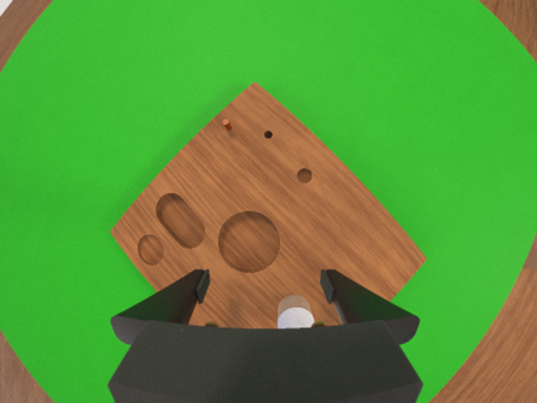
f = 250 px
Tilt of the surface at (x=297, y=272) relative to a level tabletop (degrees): 0
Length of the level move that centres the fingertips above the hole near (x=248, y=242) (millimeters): 20
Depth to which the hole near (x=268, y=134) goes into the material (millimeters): 7
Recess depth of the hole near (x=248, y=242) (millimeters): 10
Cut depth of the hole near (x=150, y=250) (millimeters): 4
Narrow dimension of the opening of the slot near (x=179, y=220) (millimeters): 27
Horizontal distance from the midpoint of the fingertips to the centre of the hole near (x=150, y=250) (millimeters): 96
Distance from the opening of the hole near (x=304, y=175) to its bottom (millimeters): 5
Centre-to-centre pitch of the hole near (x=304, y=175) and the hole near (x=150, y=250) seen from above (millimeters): 135
